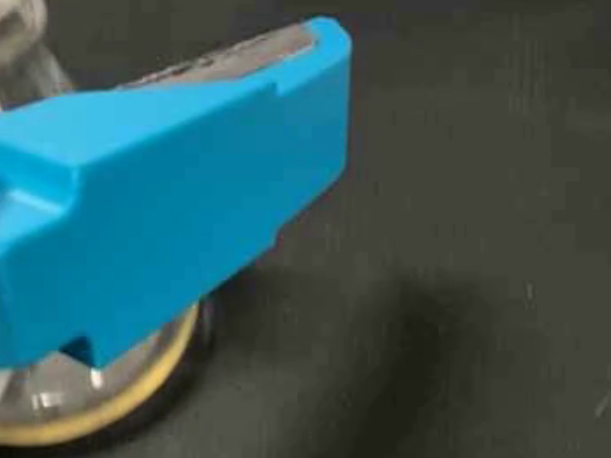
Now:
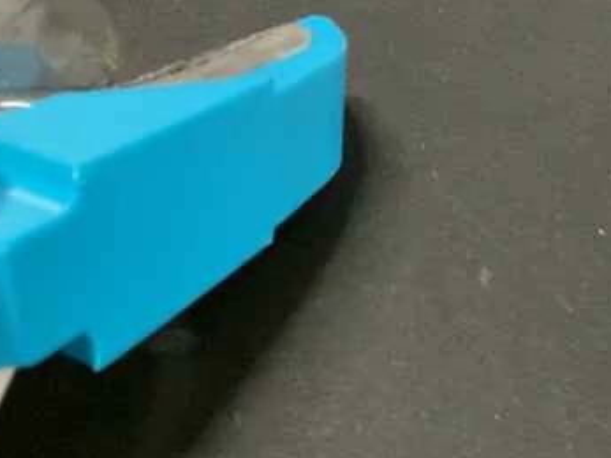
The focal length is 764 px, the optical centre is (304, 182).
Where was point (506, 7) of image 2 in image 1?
[455, 127]
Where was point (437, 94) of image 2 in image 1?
[401, 194]
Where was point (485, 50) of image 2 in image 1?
[438, 160]
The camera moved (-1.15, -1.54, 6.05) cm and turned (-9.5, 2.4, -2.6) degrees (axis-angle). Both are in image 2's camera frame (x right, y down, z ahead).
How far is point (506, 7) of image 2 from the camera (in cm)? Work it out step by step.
In image 1: (455, 127)
Lens distortion: small
With the camera's turn undone = (455, 127) rotated by (9.5, -2.4, 2.6) degrees = (431, 4)
Parallax in x = 431 - 506 = -75 px
Pixels from centre = 431 - 304 = 127 px
Depth = (focal length * move right - pixels from centre * move ahead) / parallax = (764 * (-1.15) - 127 * 6.05) / (-75) = (-878.6 - 768.35) / (-75) = -1646.95 / (-75) = 22.0 cm
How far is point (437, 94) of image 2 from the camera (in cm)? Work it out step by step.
In image 1: (401, 194)
Lens distortion: small
With the camera's turn undone = (401, 194) rotated by (9.5, -2.4, 2.6) degrees = (372, 70)
Parallax in x = 372 - 437 = -65 px
Pixels from centre = 372 - 304 = 68 px
Depth = (focal length * move right - pixels from centre * move ahead) / parallax = (764 * (-1.15) - 68 * 6.05) / (-65) = (-878.6 - 411.4) / (-65) = -1290 / (-65) = 19.8 cm
